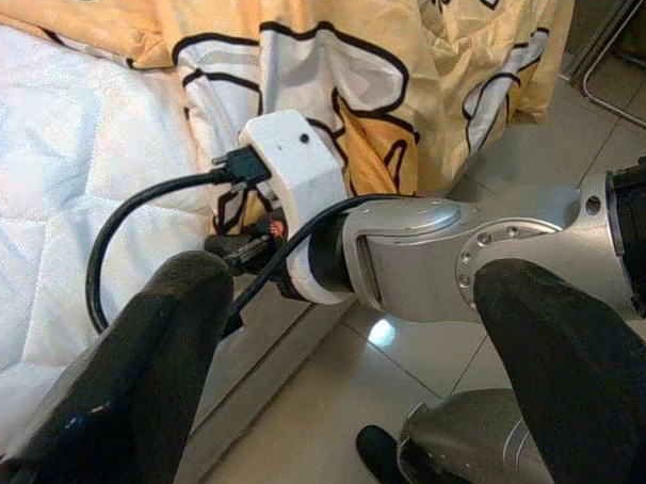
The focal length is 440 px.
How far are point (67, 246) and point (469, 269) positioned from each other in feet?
0.763

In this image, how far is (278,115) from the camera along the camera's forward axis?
24.1 cm

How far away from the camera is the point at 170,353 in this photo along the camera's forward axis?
70 mm

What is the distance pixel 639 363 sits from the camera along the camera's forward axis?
65mm

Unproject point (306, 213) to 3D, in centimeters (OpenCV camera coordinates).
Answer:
(-0.9, -1.5, 23.7)

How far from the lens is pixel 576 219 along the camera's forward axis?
0.543ft

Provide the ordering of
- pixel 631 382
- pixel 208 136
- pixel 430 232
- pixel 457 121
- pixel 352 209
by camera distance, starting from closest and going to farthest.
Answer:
pixel 631 382 < pixel 430 232 < pixel 352 209 < pixel 208 136 < pixel 457 121

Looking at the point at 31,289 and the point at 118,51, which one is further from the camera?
the point at 118,51

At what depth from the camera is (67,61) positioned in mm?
320

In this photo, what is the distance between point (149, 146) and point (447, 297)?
22.3cm

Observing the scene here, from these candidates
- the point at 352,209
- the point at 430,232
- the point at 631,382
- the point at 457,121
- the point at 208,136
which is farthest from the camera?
the point at 457,121

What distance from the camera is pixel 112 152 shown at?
0.294 m

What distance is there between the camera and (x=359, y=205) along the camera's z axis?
239 mm

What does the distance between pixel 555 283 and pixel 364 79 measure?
0.285 meters

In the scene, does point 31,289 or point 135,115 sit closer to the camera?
point 31,289

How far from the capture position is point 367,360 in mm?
847

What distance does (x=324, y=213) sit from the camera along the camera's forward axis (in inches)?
9.41

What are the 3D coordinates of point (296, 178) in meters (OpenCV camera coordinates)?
(-0.014, -0.033, 0.229)

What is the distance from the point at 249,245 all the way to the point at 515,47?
51.2 cm

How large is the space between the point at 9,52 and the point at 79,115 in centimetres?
8.5

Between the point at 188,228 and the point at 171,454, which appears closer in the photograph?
the point at 171,454

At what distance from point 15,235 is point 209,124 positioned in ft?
0.447

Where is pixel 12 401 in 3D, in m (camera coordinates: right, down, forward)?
(-0.172, 0.088, 0.239)
